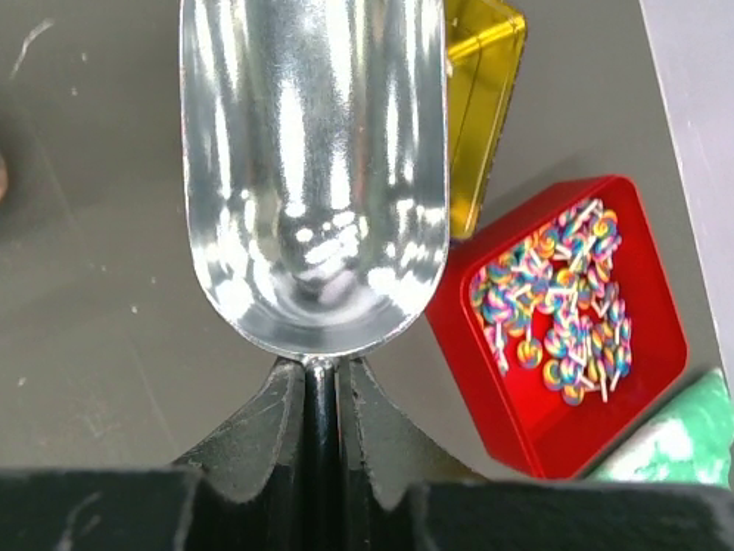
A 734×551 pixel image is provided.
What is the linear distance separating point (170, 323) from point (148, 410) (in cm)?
5.5

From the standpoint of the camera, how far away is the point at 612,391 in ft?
1.672

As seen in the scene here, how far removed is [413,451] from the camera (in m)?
0.083

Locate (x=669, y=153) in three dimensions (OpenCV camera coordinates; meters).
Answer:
(0.291, -0.117, 0.566)

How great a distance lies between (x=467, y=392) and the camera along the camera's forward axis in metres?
0.448

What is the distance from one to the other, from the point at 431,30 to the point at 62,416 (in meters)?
0.307

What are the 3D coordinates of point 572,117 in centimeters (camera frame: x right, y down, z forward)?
(17.7, -13.7, 50.5)

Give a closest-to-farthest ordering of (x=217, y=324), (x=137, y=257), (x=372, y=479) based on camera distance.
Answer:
(x=372, y=479)
(x=137, y=257)
(x=217, y=324)

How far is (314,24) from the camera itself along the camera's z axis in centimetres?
12.0

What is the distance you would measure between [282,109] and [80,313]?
0.262m

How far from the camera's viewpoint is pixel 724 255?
0.572 m

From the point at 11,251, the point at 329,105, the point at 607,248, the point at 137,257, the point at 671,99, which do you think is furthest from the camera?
the point at 671,99

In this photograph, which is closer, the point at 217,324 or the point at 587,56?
the point at 217,324

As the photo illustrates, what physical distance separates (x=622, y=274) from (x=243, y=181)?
18.07 inches

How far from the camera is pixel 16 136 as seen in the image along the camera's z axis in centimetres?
31.0

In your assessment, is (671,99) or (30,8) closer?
(30,8)

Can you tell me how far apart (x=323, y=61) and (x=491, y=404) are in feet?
1.157

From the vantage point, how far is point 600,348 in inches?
19.75

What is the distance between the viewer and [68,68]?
32.1cm

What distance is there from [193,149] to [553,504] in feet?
0.361

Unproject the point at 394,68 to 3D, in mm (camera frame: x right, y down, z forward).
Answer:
(6, -44, 123)

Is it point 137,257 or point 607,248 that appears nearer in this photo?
point 137,257

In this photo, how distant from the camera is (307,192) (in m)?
0.123
